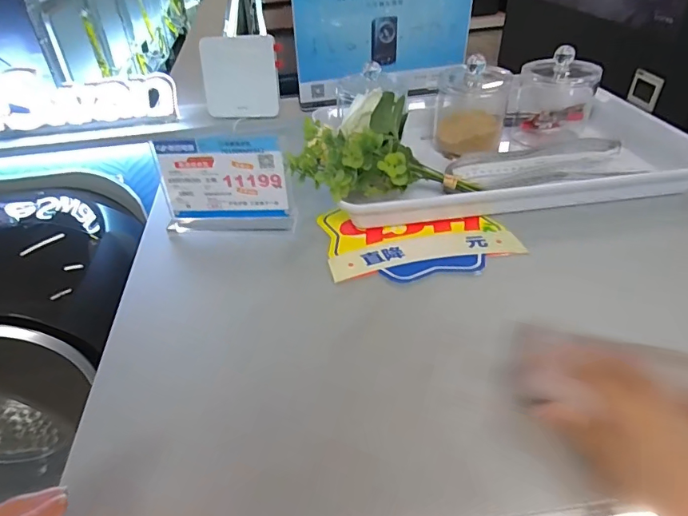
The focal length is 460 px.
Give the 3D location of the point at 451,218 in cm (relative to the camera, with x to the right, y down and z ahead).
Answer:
(12.1, -4.5, 53.2)

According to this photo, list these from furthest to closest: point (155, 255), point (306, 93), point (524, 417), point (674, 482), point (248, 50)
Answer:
point (306, 93) > point (248, 50) > point (155, 255) > point (524, 417) > point (674, 482)

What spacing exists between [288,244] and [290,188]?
6.6 cm

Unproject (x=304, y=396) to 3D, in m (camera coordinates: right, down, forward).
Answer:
(-0.031, 0.105, 0.349)

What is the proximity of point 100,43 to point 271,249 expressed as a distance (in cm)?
94.4

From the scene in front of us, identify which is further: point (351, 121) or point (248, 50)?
point (248, 50)

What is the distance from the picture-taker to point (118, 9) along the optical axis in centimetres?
128.9

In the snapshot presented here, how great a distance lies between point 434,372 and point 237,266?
0.24 metres

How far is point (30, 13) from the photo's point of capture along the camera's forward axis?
783 mm

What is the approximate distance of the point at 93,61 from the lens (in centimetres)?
103.2

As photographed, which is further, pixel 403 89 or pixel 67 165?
pixel 67 165

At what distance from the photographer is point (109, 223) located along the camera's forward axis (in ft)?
2.45

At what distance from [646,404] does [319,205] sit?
1.184ft

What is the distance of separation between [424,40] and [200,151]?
497 mm

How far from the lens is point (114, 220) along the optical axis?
0.76 metres

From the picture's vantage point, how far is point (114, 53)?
120.0 cm

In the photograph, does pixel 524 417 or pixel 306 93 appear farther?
pixel 306 93

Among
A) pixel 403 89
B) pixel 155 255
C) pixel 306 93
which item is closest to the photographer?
pixel 155 255

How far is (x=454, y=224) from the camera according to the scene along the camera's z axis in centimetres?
53.1

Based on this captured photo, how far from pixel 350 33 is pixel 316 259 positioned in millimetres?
473

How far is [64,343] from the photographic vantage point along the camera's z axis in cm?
62.8

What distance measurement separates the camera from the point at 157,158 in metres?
0.49

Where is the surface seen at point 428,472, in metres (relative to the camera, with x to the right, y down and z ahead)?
(0.057, 0.147, 0.319)
